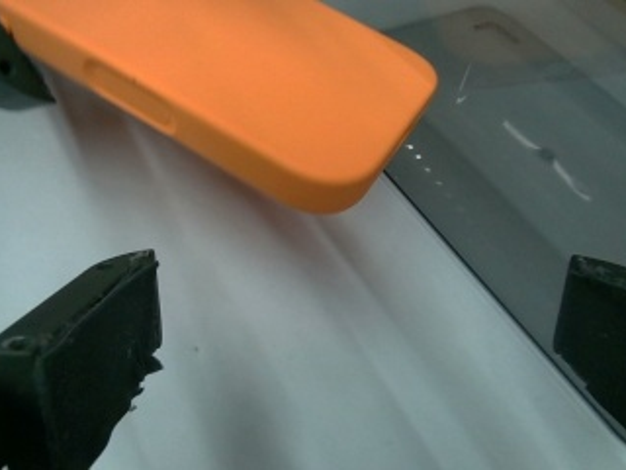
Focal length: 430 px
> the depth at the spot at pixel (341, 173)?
8.7 cm
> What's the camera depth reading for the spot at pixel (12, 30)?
9.7 cm
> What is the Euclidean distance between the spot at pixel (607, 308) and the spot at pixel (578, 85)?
22.0 cm
